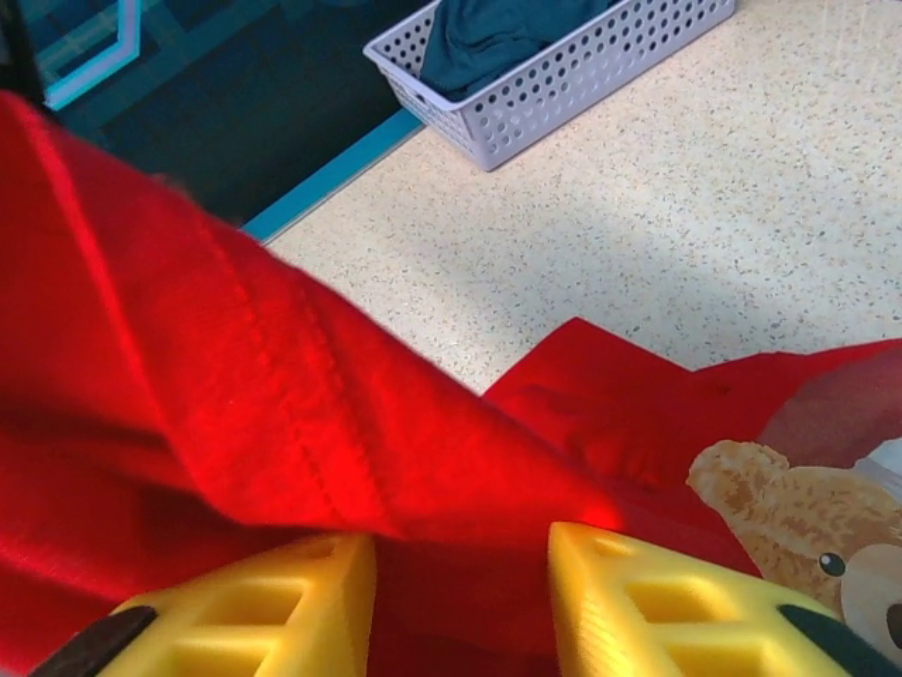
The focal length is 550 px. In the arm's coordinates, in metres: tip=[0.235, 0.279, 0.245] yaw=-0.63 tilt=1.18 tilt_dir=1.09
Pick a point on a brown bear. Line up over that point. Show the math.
Brown bear: pixel (819, 529)
Where the gripper would land: (461, 549)
Offset right in the image ≈ 0.104 m
Offset up in the image ≈ 0.062 m
Image right, in the arm's axes = (cos(yaw), sin(yaw)) = (cos(-0.63), sin(-0.63)) = (0.808, -0.589)
Image up, in the arm's axes = (-sin(yaw), cos(yaw)) = (0.589, 0.808)
Move = offset right × image right + offset up × image up = 0.104 × (0.808, -0.589) + 0.062 × (0.589, 0.808) = (0.121, -0.011) m
New position = tip + move = (0.235, 0.279) + (0.121, -0.011) = (0.356, 0.268) m
Distance to move = √(0.121² + (-0.011)²) = 0.121 m
Lined up already (within 0.02 m)? 0.121 ≥ 0.02, so no
